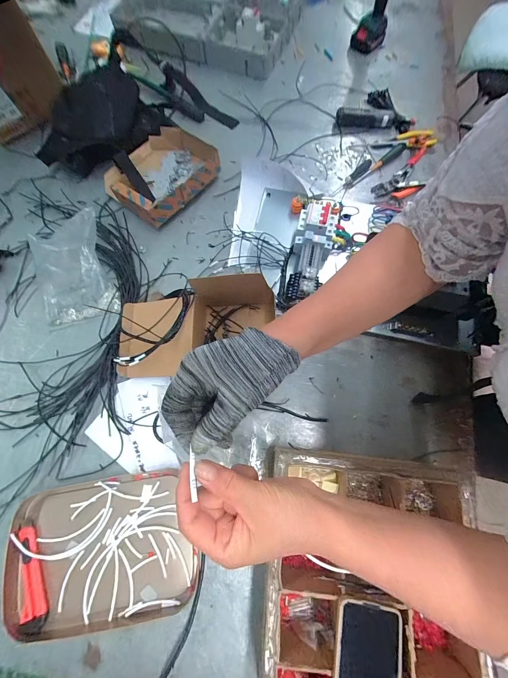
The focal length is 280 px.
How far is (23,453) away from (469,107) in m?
2.246

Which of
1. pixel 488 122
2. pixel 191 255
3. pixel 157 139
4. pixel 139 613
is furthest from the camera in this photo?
pixel 157 139

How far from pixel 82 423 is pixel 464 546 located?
59.5cm

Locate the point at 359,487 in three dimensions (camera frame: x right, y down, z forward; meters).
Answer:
(0.180, 0.253, 0.470)

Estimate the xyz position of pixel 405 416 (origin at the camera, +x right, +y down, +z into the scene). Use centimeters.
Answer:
(29.4, 15.1, 53.3)

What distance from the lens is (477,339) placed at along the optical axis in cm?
53.7

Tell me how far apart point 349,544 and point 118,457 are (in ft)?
1.459

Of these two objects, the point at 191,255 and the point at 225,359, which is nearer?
the point at 225,359

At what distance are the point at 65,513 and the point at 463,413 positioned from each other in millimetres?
756

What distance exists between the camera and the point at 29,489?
49.8 centimetres

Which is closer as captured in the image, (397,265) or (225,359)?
(225,359)

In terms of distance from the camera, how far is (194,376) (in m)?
0.220

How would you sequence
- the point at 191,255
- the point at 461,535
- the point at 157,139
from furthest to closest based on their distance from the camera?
1. the point at 157,139
2. the point at 191,255
3. the point at 461,535

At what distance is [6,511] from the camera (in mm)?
489

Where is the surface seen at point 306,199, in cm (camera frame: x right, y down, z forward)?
(12.6, -33.0, 65.3)

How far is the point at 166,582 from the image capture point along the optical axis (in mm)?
457

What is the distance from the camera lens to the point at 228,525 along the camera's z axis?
224mm

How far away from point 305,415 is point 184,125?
90.3 cm

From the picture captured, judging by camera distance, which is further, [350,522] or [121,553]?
[121,553]

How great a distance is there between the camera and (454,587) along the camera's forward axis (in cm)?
22.0

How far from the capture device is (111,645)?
0.442 m

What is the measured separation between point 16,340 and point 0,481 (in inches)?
10.86

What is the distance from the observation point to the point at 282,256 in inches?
24.52
